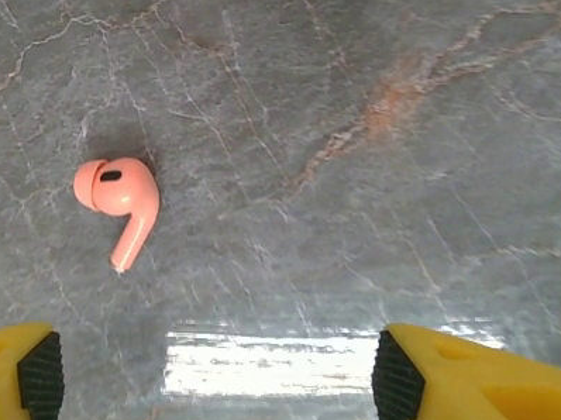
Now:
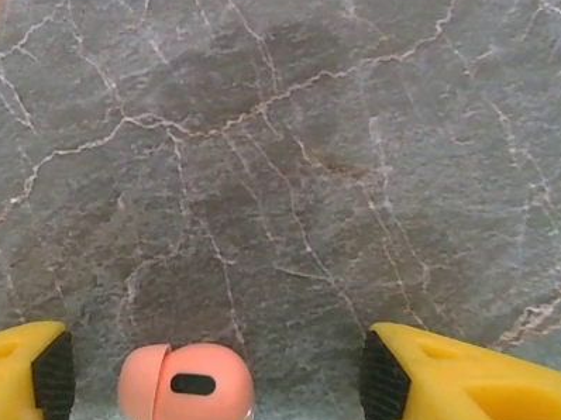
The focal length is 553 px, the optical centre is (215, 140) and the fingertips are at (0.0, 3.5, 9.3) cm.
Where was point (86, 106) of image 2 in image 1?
[48, 12]
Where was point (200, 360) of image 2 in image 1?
[120, 164]
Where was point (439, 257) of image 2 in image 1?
[273, 101]
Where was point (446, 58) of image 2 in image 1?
out of view
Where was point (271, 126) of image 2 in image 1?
[160, 19]
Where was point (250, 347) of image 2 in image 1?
[158, 164]
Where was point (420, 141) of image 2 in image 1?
[256, 25]
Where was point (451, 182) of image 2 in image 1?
[278, 51]
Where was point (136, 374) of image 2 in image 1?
[81, 176]
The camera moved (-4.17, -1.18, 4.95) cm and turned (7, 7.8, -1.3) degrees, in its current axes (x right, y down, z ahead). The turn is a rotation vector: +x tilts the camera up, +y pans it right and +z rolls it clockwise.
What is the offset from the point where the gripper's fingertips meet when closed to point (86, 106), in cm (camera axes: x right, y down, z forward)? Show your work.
Match in image 1: (48, 12)
Lens distortion: small
With the camera's turn undone = (48, 12) rotated by (-7, -7.8, 1.3) degrees = (-31, 72)
Shift in x = -31 - 86 = -117 px
Pixels from centre = -31 - 215 = -246 px
Depth = (focal length * move right - pixels from centre * move ahead) / shift = (553 * (-4.17) - (-246) * 4.95) / (-117) = (-2306.01 - (-1217.7)) / (-117) = -1088.31 / (-117) = 9.3 cm
Right of the camera = (x - centre x) * depth / focal length = (86 - 215) * 9.3 / 553 = -2.2 cm
Down from the camera = (y - centre y) * depth / focal length = (106 - 140) * 9.3 / 553 = -0.6 cm
From the fingertips = (right, down, depth) - fingertips = (-2.2, -0.6, 9.3) - (0.0, 3.5, 9.3) = (-2.2, -4.1, 0.0) cm
Is that point where the fingertips would close? no
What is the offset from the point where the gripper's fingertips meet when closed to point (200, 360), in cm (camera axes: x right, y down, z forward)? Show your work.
Match in image 1: (120, 164)
Lens distortion: small
With the camera's turn undone = (120, 164) rotated by (-7, -7.8, 1.3) degrees = (37, 231)
Shift in x = 37 - 200 = -163 px
Pixels from centre = 37 - 215 = -178 px
Depth = (focal length * move right - pixels from centre * move ahead) / shift = (553 * (-4.17) - (-178) * 4.95) / (-163) = (-2306.01 - (-881.1)) / (-163) = -1424.91 / (-163) = 8.7 cm
Right of the camera = (x - centre x) * depth / focal length = (200 - 215) * 8.7 / 553 = -0.2 cm
Down from the camera = (y - centre y) * depth / focal length = (360 - 140) * 8.7 / 553 = 3.5 cm
From the fingertips = (right, down, depth) - fingertips = (-0.2, 3.5, 8.7) - (0.0, 3.5, 9.3) = (-0.2, 0.0, -0.6) cm
Is that point where the fingertips would close? yes
